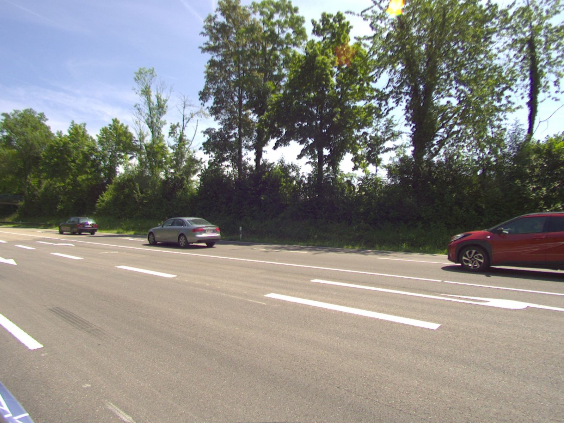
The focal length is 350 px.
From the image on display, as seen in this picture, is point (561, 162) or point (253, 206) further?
point (253, 206)

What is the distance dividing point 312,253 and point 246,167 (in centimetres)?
1812

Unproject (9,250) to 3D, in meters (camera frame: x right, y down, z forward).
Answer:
(-12.82, 1.80, 16.20)

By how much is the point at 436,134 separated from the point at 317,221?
901 centimetres

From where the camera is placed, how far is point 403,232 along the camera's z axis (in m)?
20.0

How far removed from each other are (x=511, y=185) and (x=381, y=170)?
8.24 m

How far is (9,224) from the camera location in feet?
201

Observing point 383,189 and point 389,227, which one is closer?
point 389,227

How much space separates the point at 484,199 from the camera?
724 inches

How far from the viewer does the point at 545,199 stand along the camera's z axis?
16823 mm

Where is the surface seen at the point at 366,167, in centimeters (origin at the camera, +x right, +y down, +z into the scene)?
(594, -296, 2479)

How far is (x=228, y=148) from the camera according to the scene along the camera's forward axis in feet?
90.8

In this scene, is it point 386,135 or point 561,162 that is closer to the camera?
point 561,162

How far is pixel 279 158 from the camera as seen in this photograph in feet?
92.5

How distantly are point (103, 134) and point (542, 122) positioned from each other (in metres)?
51.9

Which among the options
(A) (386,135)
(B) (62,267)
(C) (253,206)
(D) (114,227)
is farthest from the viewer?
(D) (114,227)

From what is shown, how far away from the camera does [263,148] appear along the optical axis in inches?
1181

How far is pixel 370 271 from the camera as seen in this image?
928 centimetres

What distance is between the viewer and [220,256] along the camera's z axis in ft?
43.5

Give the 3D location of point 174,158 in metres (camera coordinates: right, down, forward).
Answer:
(-10.78, -5.14, 35.04)

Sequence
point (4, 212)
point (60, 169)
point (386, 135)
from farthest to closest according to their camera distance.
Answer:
point (4, 212) > point (60, 169) > point (386, 135)

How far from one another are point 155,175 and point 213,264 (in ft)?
106

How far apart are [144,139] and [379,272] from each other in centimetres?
4325
